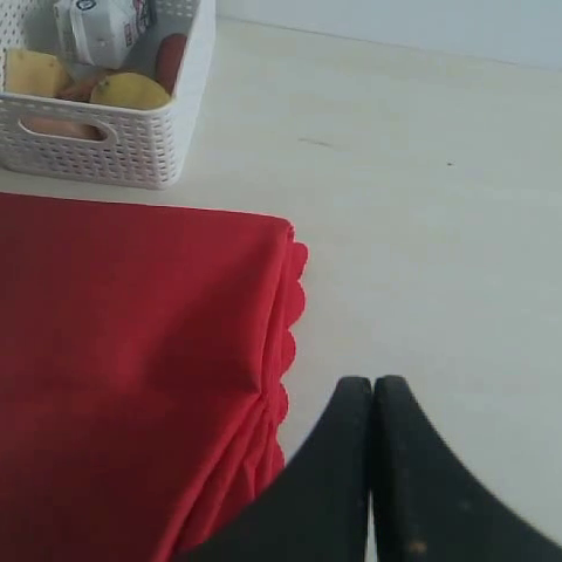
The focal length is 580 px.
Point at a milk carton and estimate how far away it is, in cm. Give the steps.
Pixel: (104, 25)
Edge pixels: (59, 35), (142, 35)
Apparent span = 142 − 59 = 83 px
True span ≈ 6.5 cm
Depth = focal length × true span ÷ apparent span = 580 × 6.5 ÷ 83 = 45.4 cm
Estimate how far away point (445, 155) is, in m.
0.52
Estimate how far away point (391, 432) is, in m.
0.09
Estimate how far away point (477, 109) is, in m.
0.56
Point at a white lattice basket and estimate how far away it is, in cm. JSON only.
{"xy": [102, 146], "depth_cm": 40.3}
